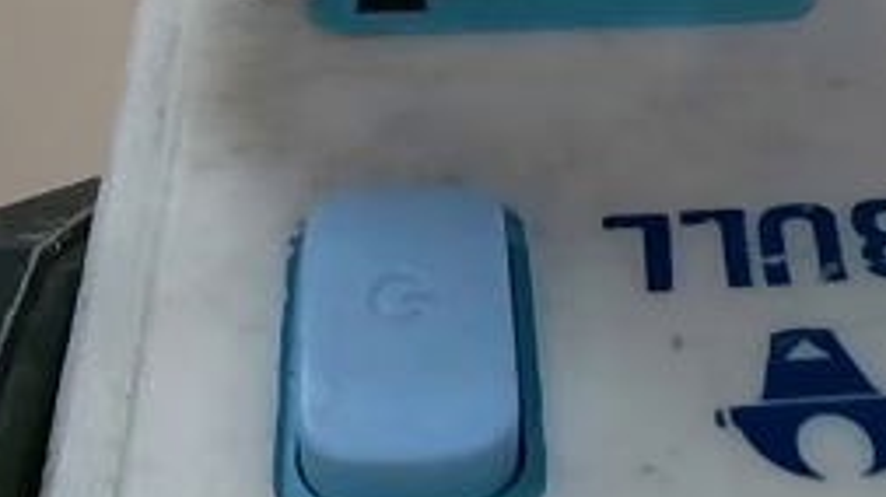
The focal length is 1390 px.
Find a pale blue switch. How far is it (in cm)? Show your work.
Location: (404, 309)
Edge pixels: (295, 355), (511, 344)
Size in the image = √((511 - 295)² + (355 - 344)²) = 216 px
Actual size ≈ 1.0 cm
Distance = focal length · actual size / size in the image = 1390 · 1.0 / 216 = 6.4 cm
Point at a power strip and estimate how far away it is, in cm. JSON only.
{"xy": [779, 204], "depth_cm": 7.5}
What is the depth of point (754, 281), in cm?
7.2
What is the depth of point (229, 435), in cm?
6.7
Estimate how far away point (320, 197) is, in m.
0.076
